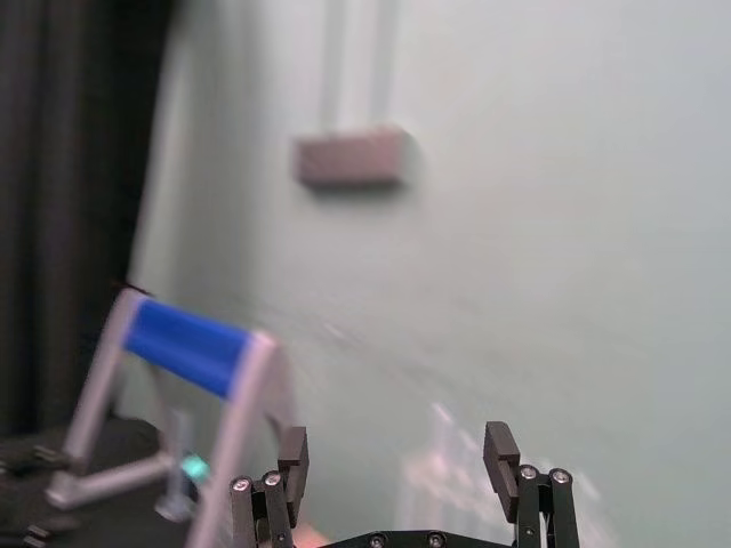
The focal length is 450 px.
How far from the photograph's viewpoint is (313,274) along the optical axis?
94.5 centimetres

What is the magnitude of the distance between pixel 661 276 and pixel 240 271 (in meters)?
0.874

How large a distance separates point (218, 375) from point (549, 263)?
47.1 centimetres

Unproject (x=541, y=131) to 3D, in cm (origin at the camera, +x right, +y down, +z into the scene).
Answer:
(25.4, -22.1, 66.0)

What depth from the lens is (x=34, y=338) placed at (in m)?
0.951

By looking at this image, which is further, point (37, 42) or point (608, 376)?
point (37, 42)

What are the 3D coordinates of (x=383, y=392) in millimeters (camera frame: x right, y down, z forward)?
(24, 205, 830)

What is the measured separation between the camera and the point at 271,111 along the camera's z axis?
1036 millimetres

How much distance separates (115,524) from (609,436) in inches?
25.24

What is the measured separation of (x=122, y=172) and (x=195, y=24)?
47.9 cm

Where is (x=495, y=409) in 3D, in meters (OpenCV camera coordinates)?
(0.194, 0.199, 0.695)

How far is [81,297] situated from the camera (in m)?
0.889

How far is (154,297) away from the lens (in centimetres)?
137.4

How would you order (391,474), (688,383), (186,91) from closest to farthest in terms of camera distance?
(688,383)
(391,474)
(186,91)

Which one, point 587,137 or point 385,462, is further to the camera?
point 385,462

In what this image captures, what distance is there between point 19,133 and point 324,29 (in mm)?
670

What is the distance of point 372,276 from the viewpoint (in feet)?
2.774

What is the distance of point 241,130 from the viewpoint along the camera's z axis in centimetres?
110.4

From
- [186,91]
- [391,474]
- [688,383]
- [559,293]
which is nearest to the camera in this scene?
[688,383]

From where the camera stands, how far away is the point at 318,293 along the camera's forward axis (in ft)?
3.067

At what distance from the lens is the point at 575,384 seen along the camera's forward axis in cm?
62.1

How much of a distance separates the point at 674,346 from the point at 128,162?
120.2 cm

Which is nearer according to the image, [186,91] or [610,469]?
[610,469]
